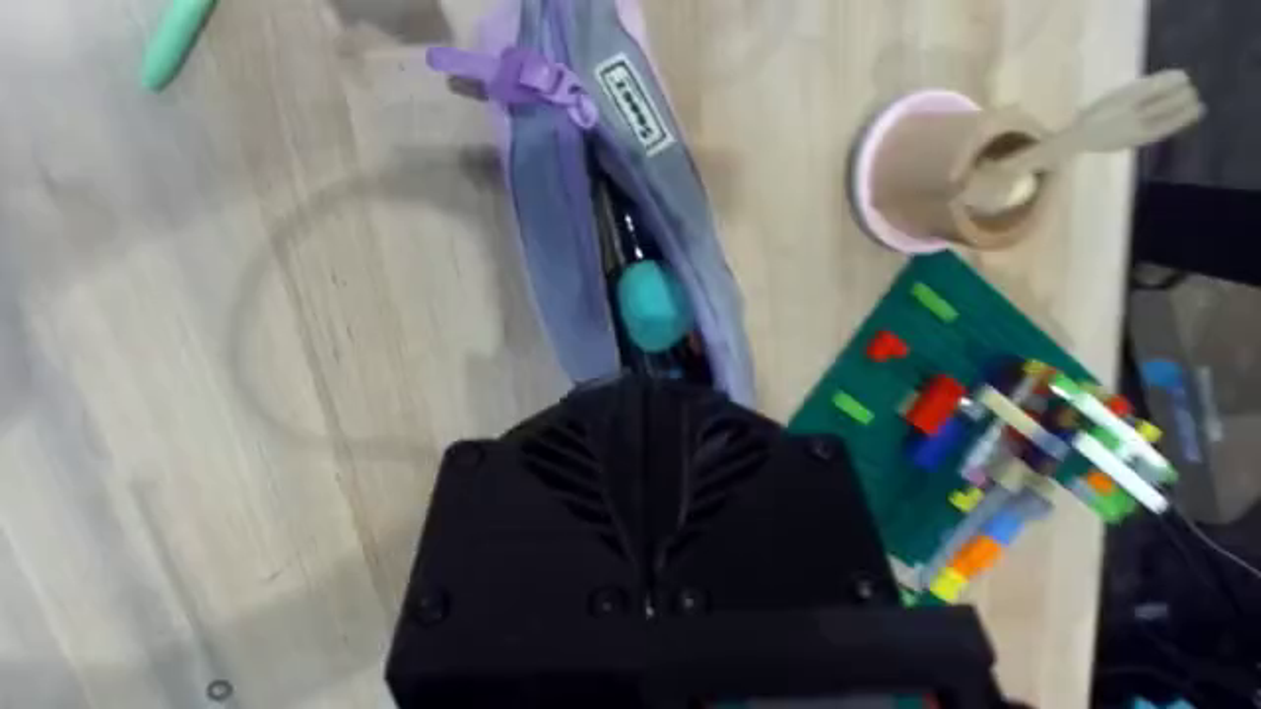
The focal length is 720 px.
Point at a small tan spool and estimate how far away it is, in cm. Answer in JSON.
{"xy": [934, 148], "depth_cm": 31.6}
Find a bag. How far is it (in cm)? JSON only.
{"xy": [558, 62], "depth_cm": 23.7}
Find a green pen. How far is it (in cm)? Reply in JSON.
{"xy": [172, 40], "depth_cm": 27.9}
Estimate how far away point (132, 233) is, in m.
0.303
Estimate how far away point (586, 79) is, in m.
0.256
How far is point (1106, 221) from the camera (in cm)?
41.2
